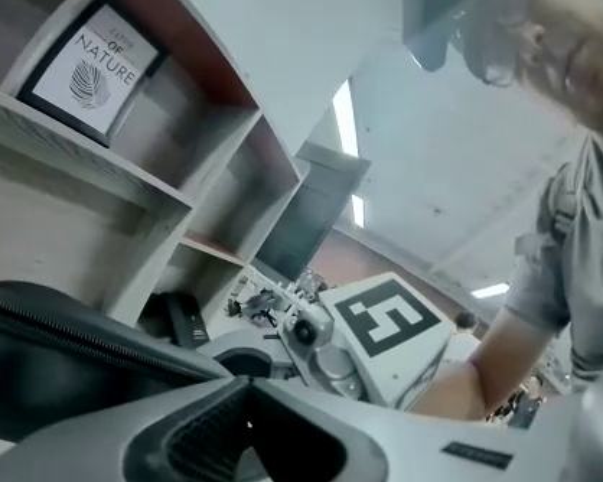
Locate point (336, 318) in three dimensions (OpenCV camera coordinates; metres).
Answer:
(0.025, 0.051, 0.144)

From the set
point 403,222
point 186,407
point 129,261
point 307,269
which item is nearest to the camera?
point 186,407

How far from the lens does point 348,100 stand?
1.724 metres

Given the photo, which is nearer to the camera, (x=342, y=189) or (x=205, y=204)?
(x=205, y=204)

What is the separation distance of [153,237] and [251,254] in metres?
0.277

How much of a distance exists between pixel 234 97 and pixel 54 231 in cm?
40.9

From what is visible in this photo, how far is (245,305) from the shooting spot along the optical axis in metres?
3.188

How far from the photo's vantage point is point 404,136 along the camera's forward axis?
2.310 meters

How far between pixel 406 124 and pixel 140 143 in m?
2.502

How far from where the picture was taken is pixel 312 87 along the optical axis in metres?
0.657

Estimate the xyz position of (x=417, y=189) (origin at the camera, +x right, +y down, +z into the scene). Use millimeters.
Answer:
(1588, -712, 2959)

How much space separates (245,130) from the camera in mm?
367

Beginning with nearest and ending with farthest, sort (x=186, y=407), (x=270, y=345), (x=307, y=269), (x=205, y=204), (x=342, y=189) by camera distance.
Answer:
(x=186, y=407) < (x=270, y=345) < (x=205, y=204) < (x=342, y=189) < (x=307, y=269)

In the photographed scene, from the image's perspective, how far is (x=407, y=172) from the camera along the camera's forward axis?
9.176 feet

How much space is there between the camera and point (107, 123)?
8.95 inches

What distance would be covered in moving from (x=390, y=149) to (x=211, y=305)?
9.080 feet

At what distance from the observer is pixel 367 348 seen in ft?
0.392

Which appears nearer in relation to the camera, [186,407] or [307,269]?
[186,407]

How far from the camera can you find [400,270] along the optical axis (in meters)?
4.940

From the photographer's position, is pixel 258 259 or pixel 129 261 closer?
pixel 129 261

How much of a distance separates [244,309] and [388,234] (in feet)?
11.116

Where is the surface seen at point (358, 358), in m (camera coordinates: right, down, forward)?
(0.035, 0.066, 0.116)

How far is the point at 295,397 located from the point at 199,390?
44 mm
